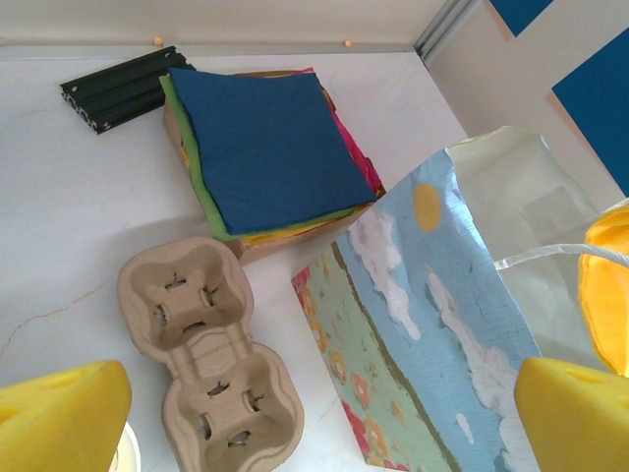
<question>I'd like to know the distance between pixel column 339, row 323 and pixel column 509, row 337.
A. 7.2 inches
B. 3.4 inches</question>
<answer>A</answer>
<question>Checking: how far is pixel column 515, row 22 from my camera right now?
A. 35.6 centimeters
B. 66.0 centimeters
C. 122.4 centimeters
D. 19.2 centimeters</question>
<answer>B</answer>
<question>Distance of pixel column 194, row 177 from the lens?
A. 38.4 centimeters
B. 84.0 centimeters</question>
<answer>A</answer>
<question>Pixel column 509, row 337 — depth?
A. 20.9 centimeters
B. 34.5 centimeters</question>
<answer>A</answer>
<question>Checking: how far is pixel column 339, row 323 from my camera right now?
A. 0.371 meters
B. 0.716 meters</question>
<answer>A</answer>
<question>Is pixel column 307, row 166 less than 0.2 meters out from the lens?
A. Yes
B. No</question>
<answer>B</answer>
